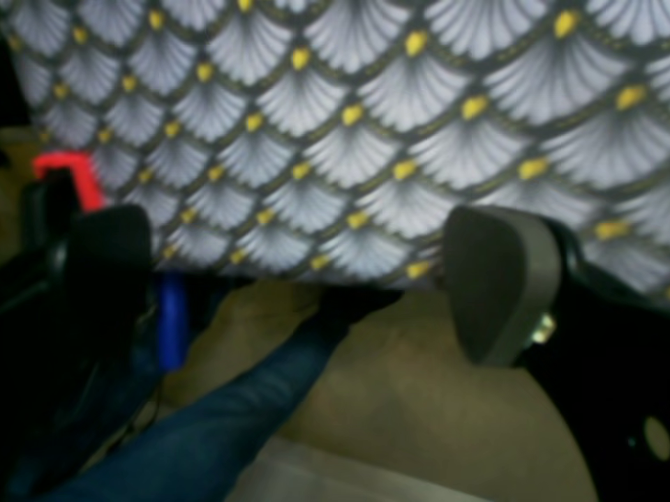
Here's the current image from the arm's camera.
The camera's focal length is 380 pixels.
> whether the surface at (361, 233) is farther from the viewer than the surface at (303, 26)
Yes
> How far into the scene is the surface at (380, 274), counting from the camera in inches? Tell me briefly.
That's 6.1in.
> Length of the straight line joining the surface at (664, 151) and the surface at (657, 80) in inches? Tell me briefly.
That's roughly 0.8in.
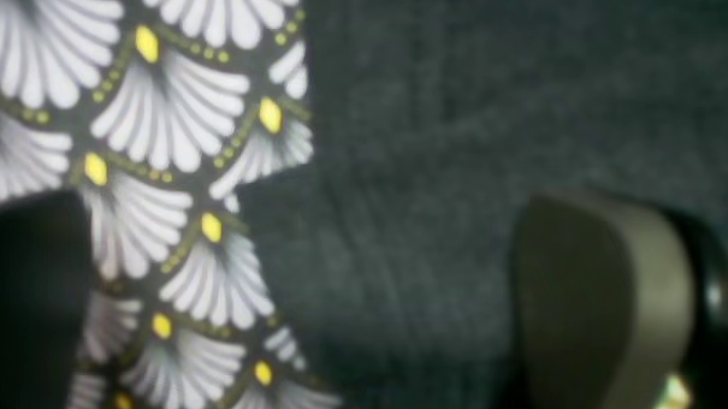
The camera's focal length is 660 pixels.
> How far into the scene is the surface at (378, 167), counting from the camera in inches? Tell me briefly.
That's 5.3in.
> Length of the straight line joining the surface at (378, 167) and the surface at (254, 165) in inches? Tell me briefly.
That's roughly 1.0in.
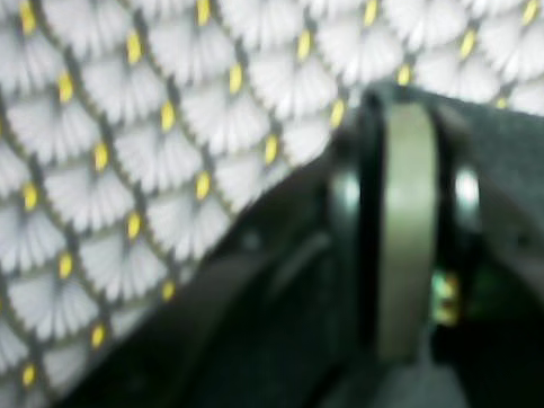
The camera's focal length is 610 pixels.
> How far into the scene is the surface at (44, 200), counting from the camera in inches? Tell me briefly.
That's 9.6in.
> Length of the straight line joining the surface at (195, 390) and the surface at (262, 63) in inches? Tell me briefly.
That's roughly 7.3in.
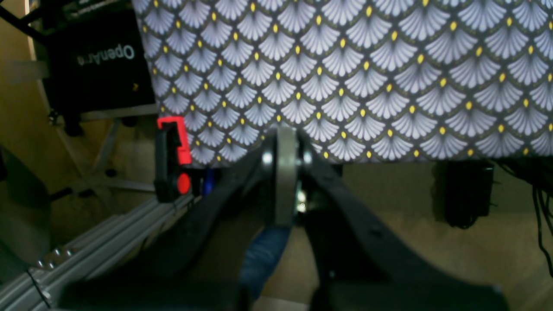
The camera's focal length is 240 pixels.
> How far into the scene is the surface at (232, 189), counting from the camera in inches? Tell me briefly.
That's 3.2in.
> Length of the straight line joining the surface at (246, 145) and the surface at (185, 173) in inches? Tell me briefly.
That's roughly 3.1in.
